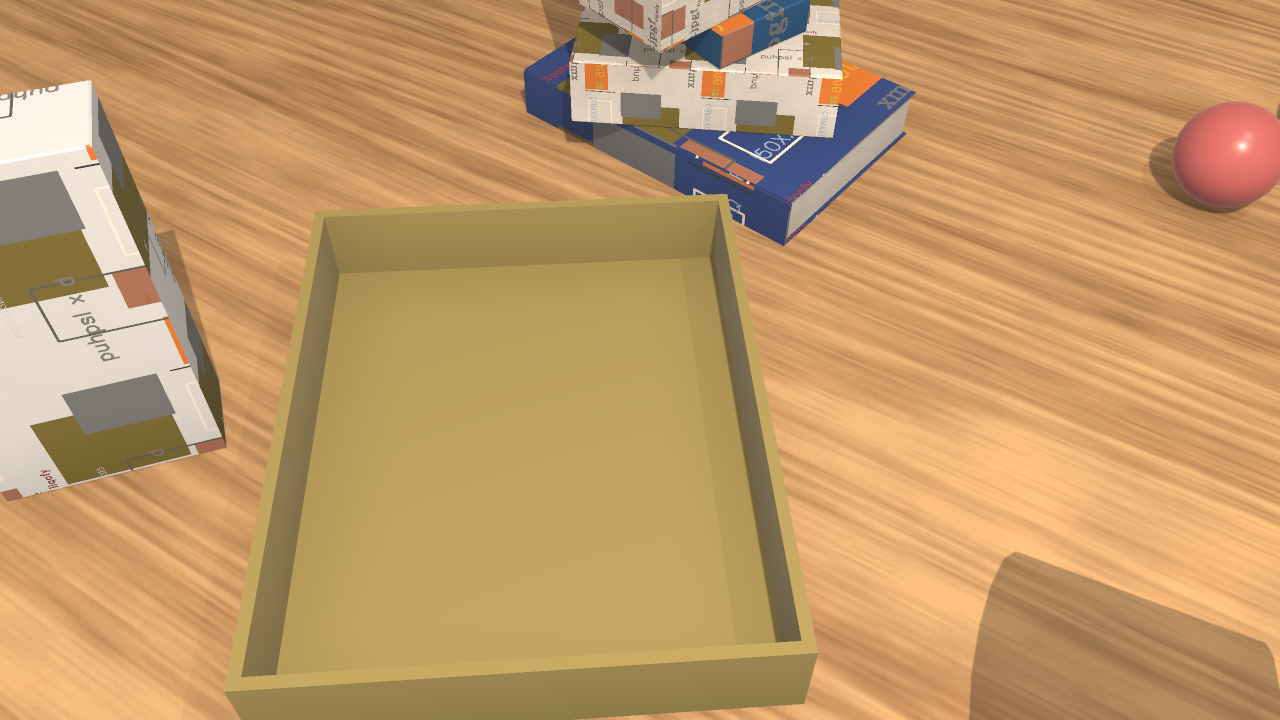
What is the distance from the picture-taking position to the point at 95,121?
382 mm

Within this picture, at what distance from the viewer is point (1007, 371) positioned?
525 mm

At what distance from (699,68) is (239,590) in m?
0.340

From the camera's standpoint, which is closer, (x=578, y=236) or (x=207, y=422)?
(x=207, y=422)

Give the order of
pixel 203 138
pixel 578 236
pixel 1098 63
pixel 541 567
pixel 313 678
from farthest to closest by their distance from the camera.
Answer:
1. pixel 1098 63
2. pixel 203 138
3. pixel 578 236
4. pixel 541 567
5. pixel 313 678

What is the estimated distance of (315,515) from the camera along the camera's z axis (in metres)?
0.463

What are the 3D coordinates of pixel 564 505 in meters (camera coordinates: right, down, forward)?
(-0.032, 0.062, 0.467)

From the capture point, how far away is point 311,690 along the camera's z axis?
374mm

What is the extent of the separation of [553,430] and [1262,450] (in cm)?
32.1

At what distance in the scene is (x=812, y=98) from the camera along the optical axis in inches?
22.81

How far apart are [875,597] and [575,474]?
0.449 feet

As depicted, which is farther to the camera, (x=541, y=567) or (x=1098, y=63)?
(x=1098, y=63)

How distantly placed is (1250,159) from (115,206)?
536 mm

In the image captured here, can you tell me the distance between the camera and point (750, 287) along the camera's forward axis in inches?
22.11

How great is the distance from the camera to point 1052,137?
649mm

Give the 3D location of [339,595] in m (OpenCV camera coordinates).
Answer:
(-0.121, 0.094, 0.437)

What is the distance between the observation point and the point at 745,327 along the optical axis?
0.486 meters
